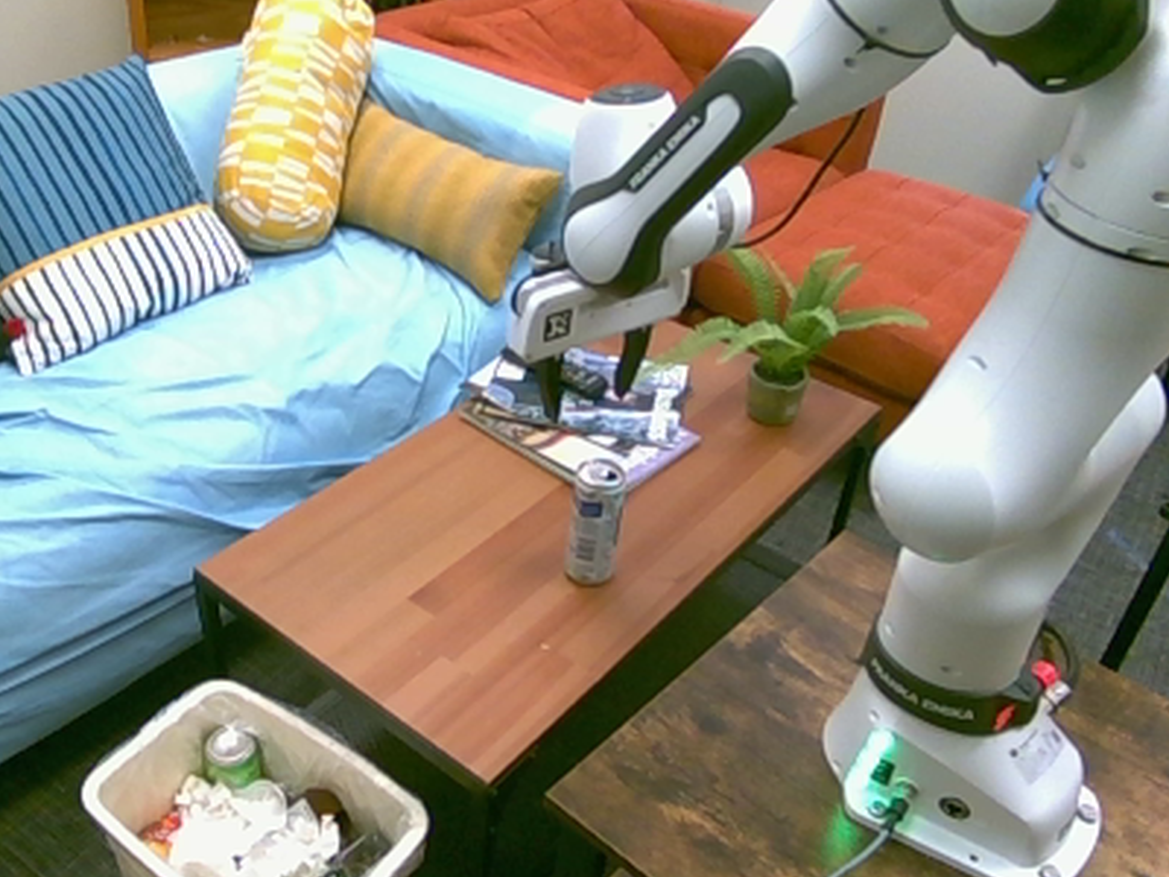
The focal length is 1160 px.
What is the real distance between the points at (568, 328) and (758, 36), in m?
0.375
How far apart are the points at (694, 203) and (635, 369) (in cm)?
36.4
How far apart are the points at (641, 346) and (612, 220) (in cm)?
30.5
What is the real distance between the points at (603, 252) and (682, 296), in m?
0.271
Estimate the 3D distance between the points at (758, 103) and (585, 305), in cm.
34.5
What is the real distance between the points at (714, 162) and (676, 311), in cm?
35.8
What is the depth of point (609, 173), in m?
1.024
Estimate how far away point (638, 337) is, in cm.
119.9
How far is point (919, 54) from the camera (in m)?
0.773
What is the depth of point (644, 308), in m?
1.167
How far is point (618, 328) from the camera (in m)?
1.165
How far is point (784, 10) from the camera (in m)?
0.800
